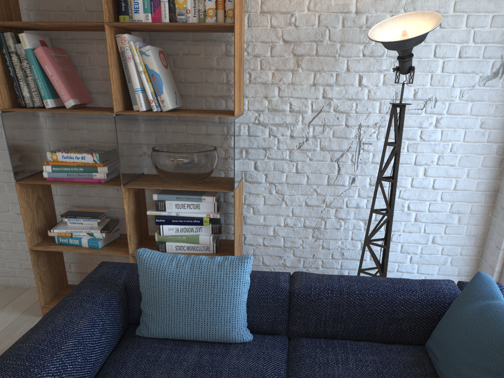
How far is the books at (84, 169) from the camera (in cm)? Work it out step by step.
Edge pixels: (43, 171), (118, 165)
Actual size ≈ 46.0 cm
Apparent size = √((118 − 43)² + (171 − 165)²) = 75 px
Focal length ≈ 430 px
Distance from the camera = focal length × actual size ÷ apparent size = 430 × 46.0 ÷ 75 = 263.7 cm
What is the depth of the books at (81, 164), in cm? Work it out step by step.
Edge pixels: (44, 164), (117, 159)
Actual size ≈ 45.5 cm
Apparent size = √((117 − 44)² + (164 − 159)²) = 73 px
Distance from the camera = focal length × actual size ÷ apparent size = 430 × 45.5 ÷ 73 = 268.0 cm
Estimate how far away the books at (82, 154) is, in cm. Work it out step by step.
Edge pixels: (46, 153), (117, 156)
Actual size ≈ 43.3 cm
Apparent size = √((117 − 46)² + (156 − 153)²) = 71 px
Distance from the camera = focal length × actual size ÷ apparent size = 430 × 43.3 ÷ 71 = 262.2 cm
